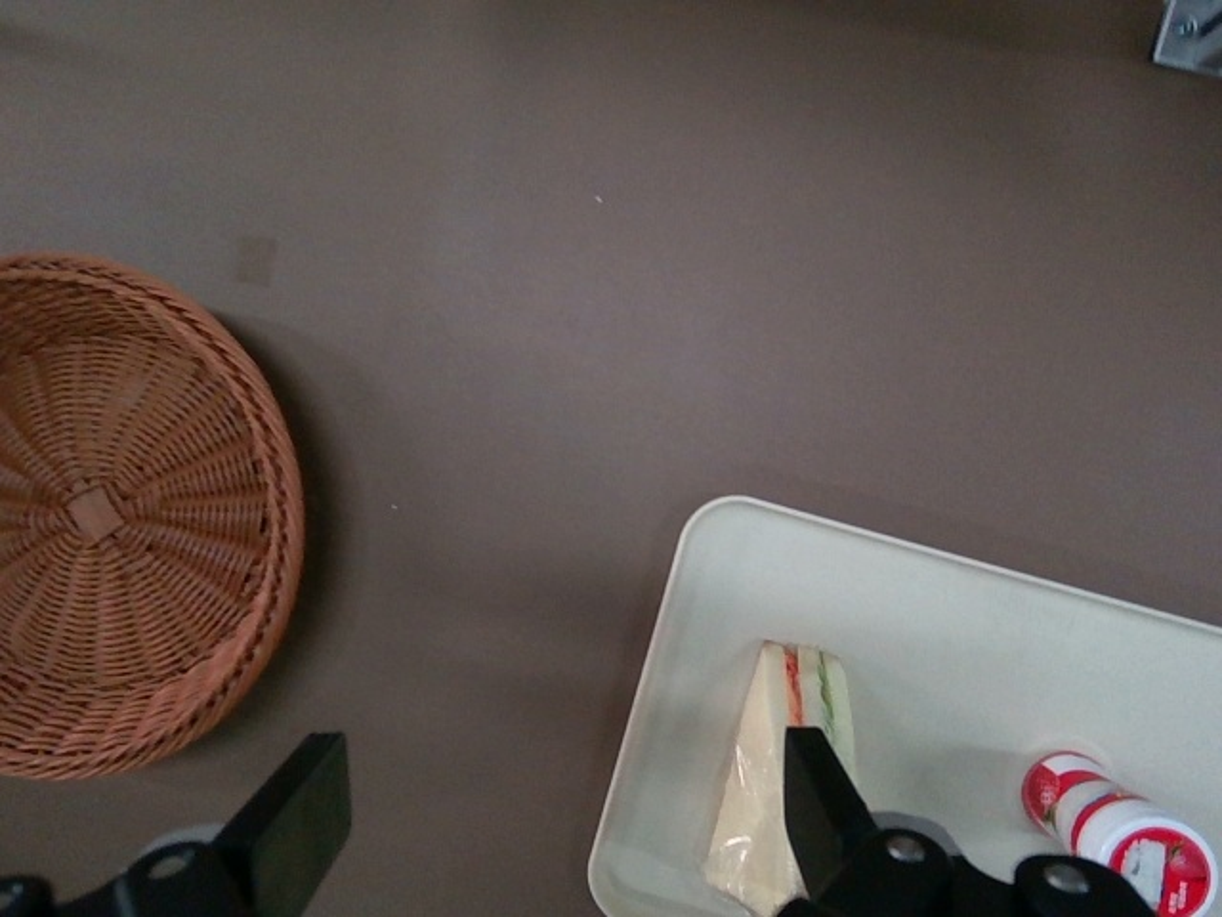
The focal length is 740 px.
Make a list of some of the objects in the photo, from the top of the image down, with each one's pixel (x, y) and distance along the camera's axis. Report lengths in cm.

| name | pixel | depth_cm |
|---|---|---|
| brown wicker basket | [151, 505] | 44.7 |
| white plastic tray | [961, 673] | 42.7 |
| red and white bottle | [1072, 797] | 38.5 |
| wrapped sandwich | [749, 858] | 43.5 |

